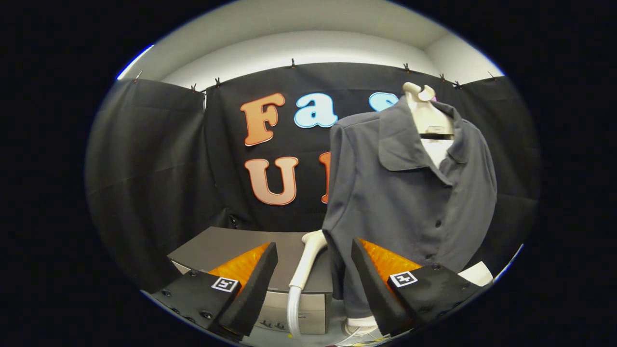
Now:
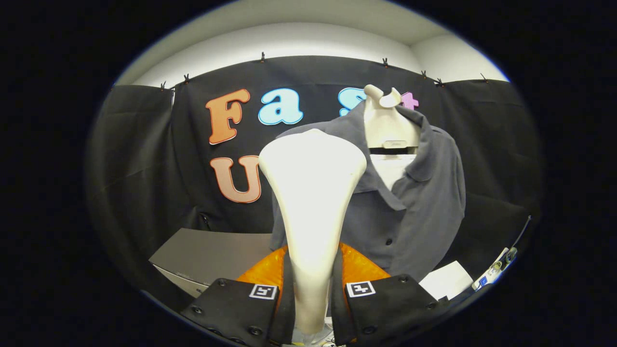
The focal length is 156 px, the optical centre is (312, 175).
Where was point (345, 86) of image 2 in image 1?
[374, 90]
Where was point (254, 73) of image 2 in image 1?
[286, 78]
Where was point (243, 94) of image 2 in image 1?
[278, 98]
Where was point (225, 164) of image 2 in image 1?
[261, 165]
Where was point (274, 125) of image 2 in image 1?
[310, 127]
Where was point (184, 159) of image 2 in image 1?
[216, 160]
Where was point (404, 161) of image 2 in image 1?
[445, 145]
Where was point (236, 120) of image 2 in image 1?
[272, 123]
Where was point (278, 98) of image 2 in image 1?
[313, 102]
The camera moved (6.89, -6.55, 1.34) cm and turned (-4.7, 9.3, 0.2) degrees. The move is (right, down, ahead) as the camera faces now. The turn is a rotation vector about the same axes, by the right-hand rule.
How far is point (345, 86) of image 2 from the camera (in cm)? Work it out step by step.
Match in image 1: (374, 90)
Lens distortion: too large to triangulate
Estimated depth ≈ 78.8 cm
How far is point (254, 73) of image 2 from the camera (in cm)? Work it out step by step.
Match in image 1: (286, 78)
Lens distortion: too large to triangulate
Estimated depth ≈ 72.0 cm
